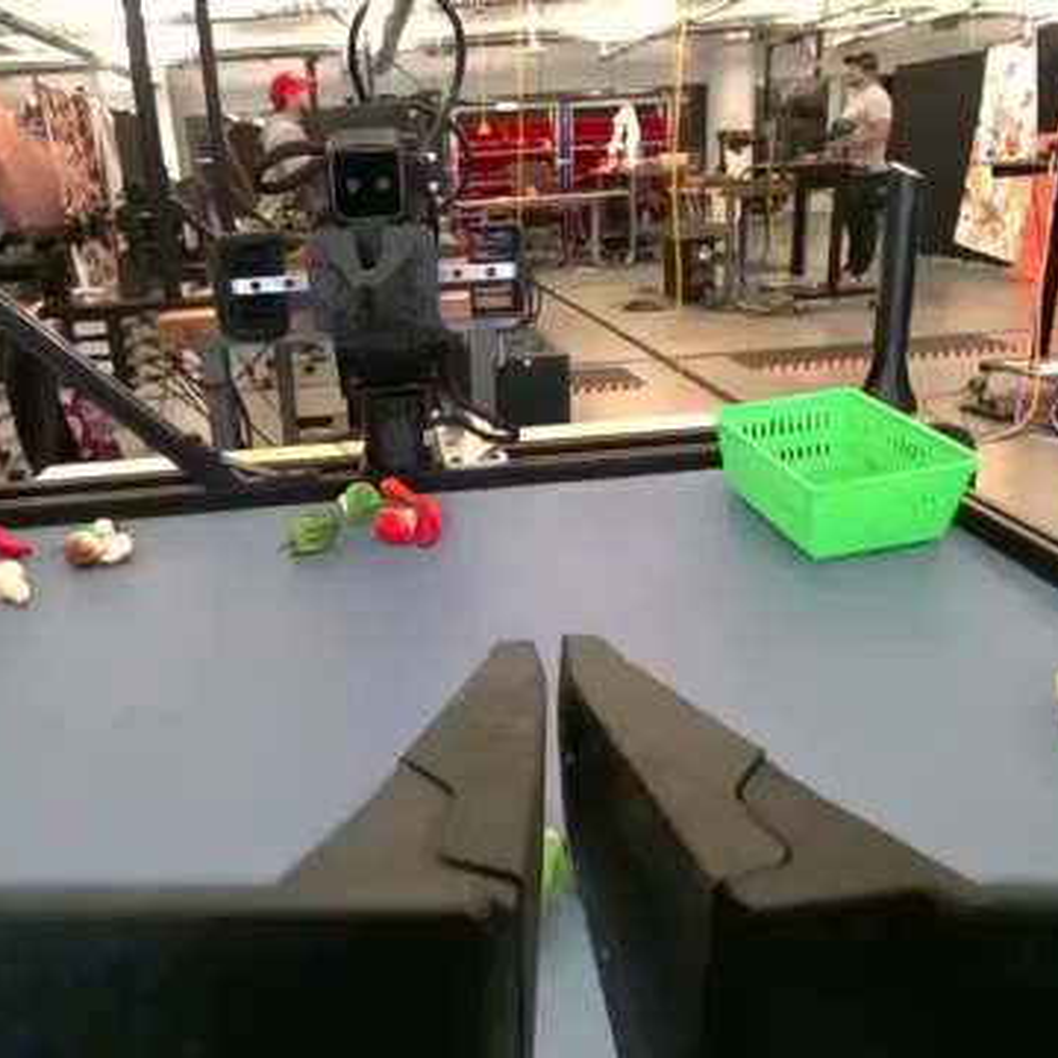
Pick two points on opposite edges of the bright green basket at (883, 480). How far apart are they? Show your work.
Real size: about 14.7 cm
Edges: (734, 488), (975, 452)
Size in the image = sqrt((975 - 734)^2 + (488 - 452)^2) = 244 px
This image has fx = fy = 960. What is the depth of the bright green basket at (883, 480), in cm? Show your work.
Depth = focal length * real size / size in the image = 960 * 14.7 / 244 = 57.8 cm
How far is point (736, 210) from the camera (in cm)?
420.0
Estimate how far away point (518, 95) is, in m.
3.976
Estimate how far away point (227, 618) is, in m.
0.545
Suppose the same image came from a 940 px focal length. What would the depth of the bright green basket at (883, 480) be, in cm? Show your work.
Depth = focal length * real size / size in the image = 940 * 14.7 / 244 = 56.6 cm
